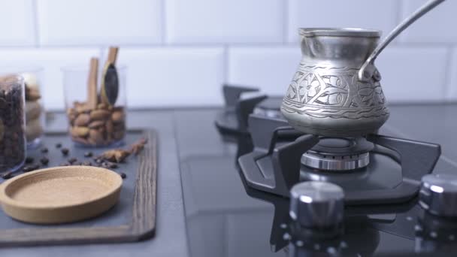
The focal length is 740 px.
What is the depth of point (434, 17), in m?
0.912
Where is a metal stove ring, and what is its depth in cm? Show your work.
Position in the image: (335, 161)
Opposite edges: (301, 161), (369, 161)
Size in pixels = 369 - 301 = 68 px
True size ≈ 5.7 cm
Distance = focal length · true size / size in pixels = 740 · 5.7 / 68 = 62.0 cm
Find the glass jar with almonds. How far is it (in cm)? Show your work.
Position in the image: (95, 106)
Opposite edges: (85, 67), (104, 146)
Size in pixels = √((104 - 85)² + (146 - 67)²) = 81 px
True size ≈ 7.9 cm
Distance = focal length · true size / size in pixels = 740 · 7.9 / 81 = 72.2 cm
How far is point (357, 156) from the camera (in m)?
0.620
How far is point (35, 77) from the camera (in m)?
0.744
